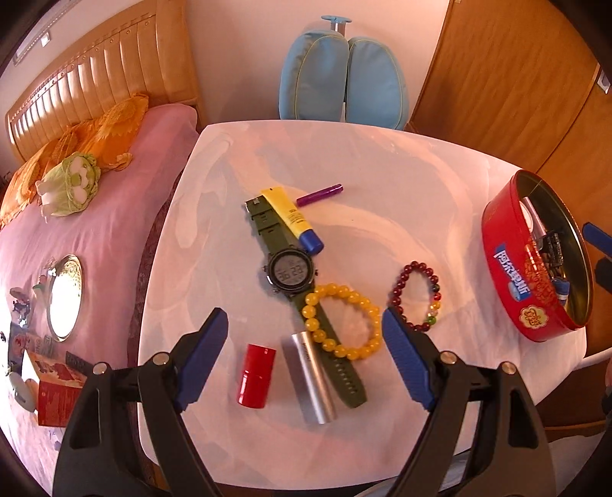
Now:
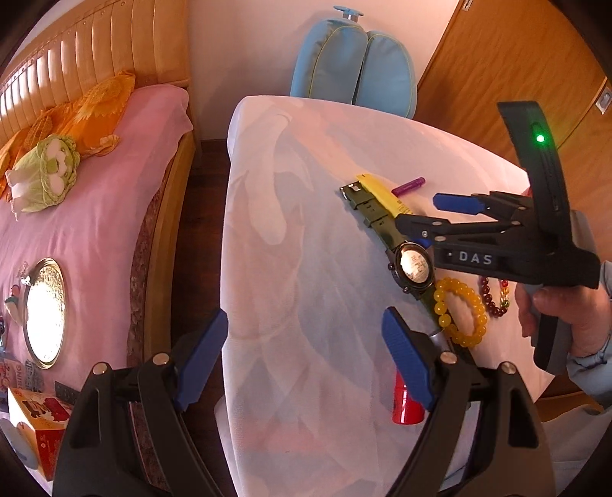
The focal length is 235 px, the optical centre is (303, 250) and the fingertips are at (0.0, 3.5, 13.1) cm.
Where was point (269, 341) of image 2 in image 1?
[167, 315]
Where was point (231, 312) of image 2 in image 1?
[151, 294]
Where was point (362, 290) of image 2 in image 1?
[237, 285]
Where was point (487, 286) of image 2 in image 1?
[398, 297]
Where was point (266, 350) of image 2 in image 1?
[165, 320]
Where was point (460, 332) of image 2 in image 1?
[335, 341]
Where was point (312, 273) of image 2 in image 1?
[204, 269]
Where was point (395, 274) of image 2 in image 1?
[267, 275]
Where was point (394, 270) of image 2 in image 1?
[266, 272]
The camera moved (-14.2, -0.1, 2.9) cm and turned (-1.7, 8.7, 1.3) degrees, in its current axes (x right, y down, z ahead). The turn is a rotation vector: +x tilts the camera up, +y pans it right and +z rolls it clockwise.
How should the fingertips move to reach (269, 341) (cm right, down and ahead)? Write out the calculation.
Same point in image 1: (167, 315)
Lens distortion: too large to triangulate
Depth by eye ≈ 15.1 cm
Right of the camera ≈ -2.4 cm
Down from the camera ≈ 6.2 cm
Offset = (right, down, depth) - fingertips = (-2.4, 6.2, 15.1) - (0.0, 3.5, 13.1) = (-2.4, 2.7, 2.0) cm
Would the fingertips close on that exact spot? no
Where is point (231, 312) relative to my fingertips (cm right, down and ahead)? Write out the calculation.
Same point in image 1: (151, 294)
Lens distortion: too large to triangulate
Depth by eye ≈ 15.5 cm
Right of the camera ≈ -5.0 cm
Down from the camera ≈ 4.3 cm
Offset = (right, down, depth) - fingertips = (-5.0, 4.3, 15.5) - (0.0, 3.5, 13.1) = (-5.0, 0.8, 2.4) cm
Would the fingertips close on that exact spot? no
